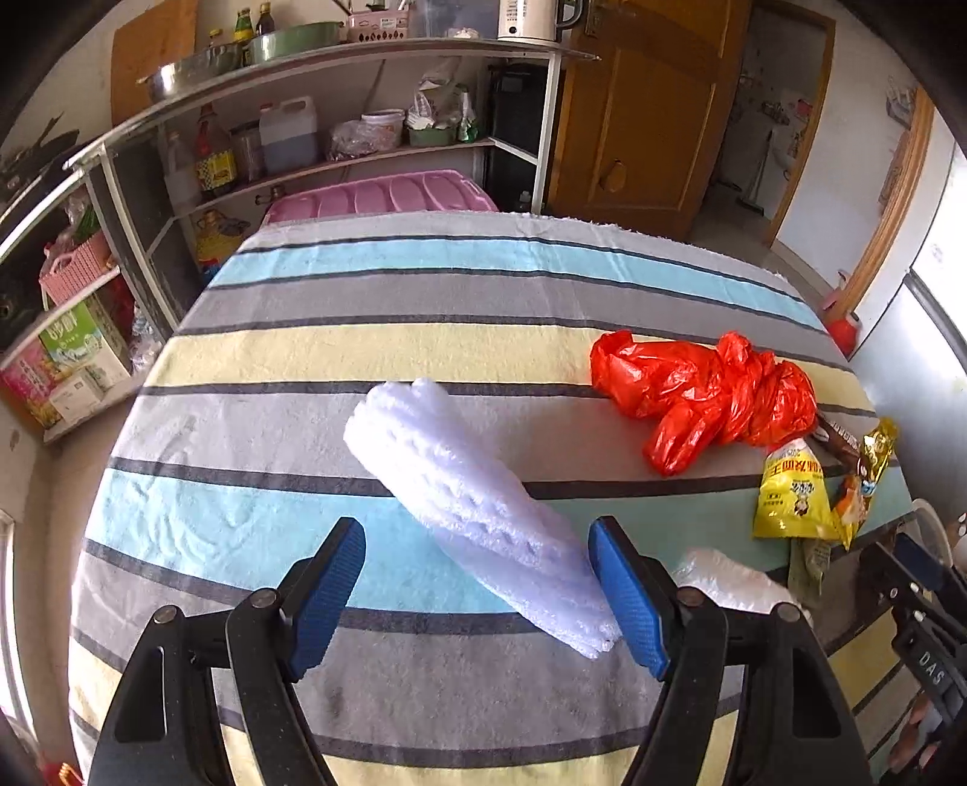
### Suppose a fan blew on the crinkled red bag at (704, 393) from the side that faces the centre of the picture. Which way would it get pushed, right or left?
Right

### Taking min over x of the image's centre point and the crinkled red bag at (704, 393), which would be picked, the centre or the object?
The centre

